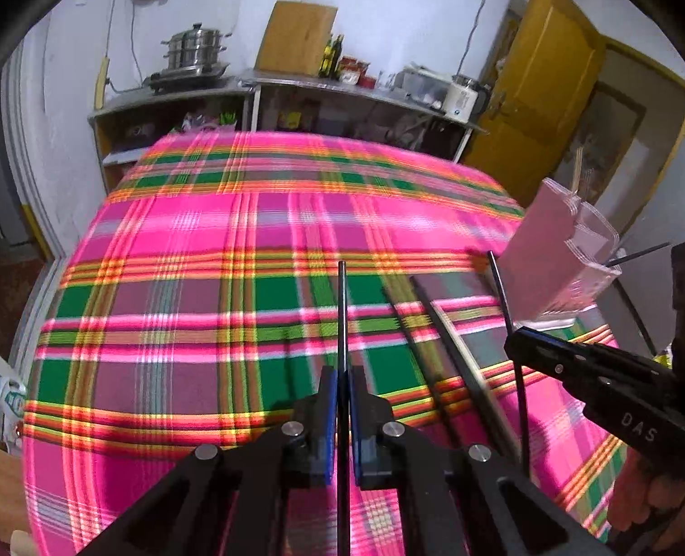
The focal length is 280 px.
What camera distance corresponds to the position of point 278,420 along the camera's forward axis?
15.5 centimetres

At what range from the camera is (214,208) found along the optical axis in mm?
276

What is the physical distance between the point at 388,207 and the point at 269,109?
1.210 m

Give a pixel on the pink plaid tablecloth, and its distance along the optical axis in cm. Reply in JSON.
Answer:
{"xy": [203, 302], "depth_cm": 19.7}

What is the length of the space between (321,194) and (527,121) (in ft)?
5.472

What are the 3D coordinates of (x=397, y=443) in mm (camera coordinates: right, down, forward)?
(16, 47, 68)

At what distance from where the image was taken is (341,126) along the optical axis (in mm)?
1372

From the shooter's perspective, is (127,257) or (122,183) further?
(122,183)

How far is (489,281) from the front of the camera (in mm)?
299

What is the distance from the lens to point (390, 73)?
1247mm

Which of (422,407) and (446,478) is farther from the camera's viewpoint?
(422,407)

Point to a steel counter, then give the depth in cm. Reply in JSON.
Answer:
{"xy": [325, 82], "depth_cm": 103.2}

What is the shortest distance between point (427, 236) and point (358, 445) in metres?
0.289

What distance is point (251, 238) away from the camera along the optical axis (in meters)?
0.256

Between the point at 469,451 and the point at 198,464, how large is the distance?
0.244 feet

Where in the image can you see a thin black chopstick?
(344, 311)

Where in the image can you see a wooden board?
(298, 35)

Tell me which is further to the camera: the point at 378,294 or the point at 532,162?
the point at 532,162

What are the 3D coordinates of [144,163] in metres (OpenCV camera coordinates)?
(-0.308, -0.188, 0.328)

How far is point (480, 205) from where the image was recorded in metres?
0.451

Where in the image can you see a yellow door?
[543, 99]

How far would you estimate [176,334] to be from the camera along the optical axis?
174 millimetres
